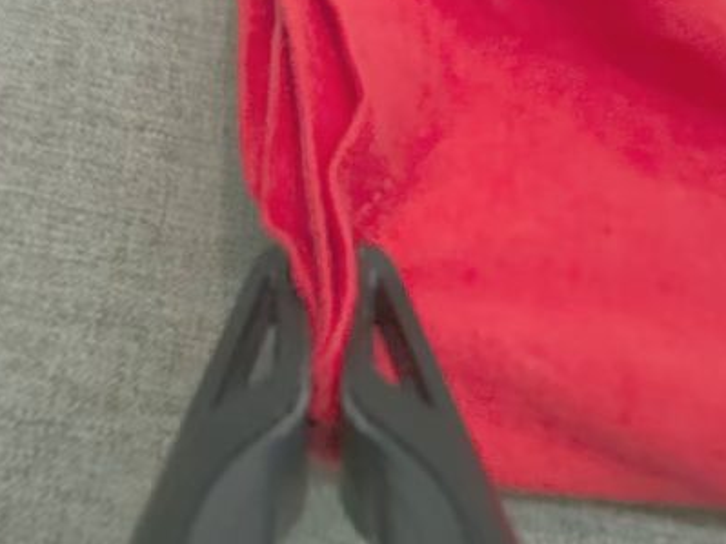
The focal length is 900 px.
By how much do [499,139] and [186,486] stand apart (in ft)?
0.32

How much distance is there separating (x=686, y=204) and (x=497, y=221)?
36 millimetres

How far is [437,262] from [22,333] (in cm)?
6.2

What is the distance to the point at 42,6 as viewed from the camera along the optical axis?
0.463ft

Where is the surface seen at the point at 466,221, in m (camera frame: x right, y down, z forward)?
(0.016, -0.008, 0.144)

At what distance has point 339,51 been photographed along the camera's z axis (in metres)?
0.13

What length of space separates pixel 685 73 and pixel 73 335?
11.1 centimetres

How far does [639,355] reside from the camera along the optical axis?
142 mm

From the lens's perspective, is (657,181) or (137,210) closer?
(137,210)

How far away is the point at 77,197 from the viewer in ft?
0.42

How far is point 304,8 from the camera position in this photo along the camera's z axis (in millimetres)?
135

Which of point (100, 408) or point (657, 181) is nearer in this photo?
point (100, 408)

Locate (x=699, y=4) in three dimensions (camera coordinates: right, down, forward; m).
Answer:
(0.057, -0.046, 0.153)

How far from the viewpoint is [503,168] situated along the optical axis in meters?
0.15

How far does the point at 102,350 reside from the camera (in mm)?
122

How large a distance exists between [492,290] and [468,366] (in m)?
0.01

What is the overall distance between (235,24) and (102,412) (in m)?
0.07

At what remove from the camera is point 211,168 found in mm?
138

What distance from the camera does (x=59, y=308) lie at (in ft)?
0.40

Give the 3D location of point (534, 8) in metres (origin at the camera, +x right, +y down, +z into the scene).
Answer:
(0.029, -0.046, 0.154)
